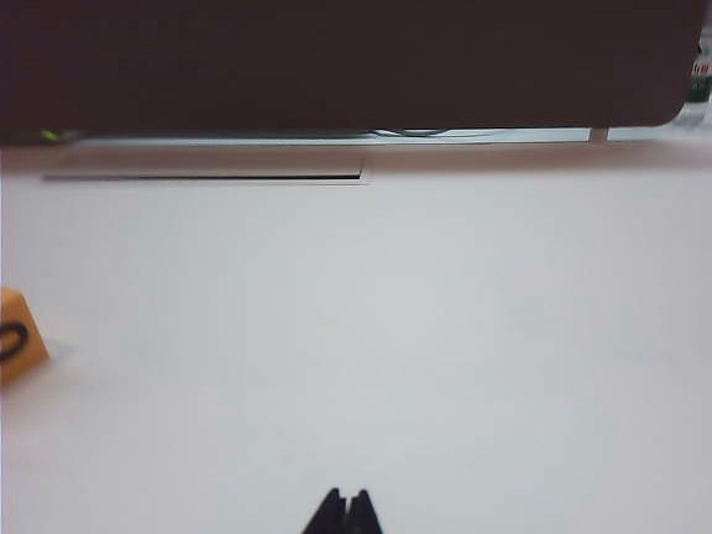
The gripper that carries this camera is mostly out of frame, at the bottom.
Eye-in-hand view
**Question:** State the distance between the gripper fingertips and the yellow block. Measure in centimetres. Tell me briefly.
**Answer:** 34.3 centimetres away.

